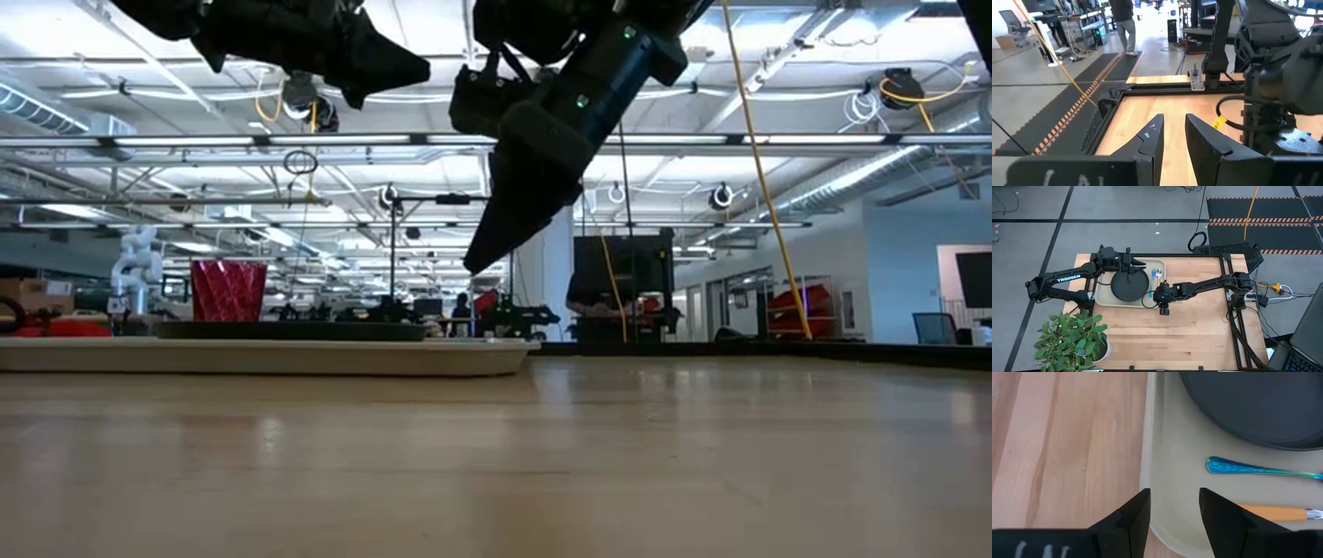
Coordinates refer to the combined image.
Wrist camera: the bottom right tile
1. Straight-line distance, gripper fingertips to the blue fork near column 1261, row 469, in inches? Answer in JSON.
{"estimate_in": 5.5}
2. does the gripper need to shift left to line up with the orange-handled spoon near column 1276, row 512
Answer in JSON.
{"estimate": false}
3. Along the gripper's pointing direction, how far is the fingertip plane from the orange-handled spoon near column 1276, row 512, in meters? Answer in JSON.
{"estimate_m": 0.052}
